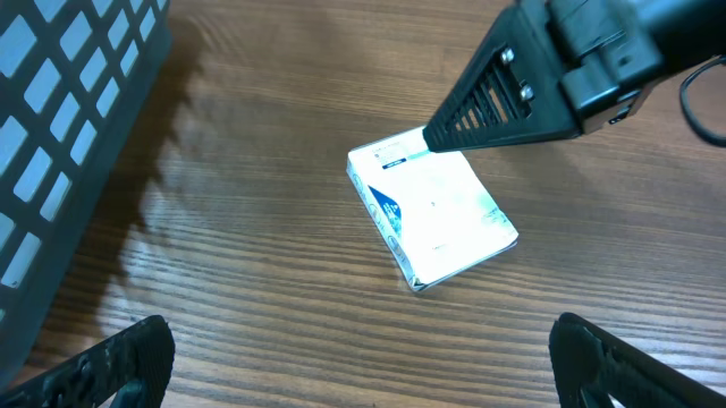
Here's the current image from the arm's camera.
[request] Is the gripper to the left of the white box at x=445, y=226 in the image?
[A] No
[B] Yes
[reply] [B]
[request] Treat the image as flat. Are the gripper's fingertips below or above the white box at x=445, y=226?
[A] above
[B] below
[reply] [B]
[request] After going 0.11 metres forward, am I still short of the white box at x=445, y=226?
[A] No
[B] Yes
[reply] [B]
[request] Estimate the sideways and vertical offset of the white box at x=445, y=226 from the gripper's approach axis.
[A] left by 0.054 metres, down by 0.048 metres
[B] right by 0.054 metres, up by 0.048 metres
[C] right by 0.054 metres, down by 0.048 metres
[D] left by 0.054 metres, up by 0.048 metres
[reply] [C]
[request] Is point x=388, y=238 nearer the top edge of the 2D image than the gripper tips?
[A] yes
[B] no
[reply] [A]
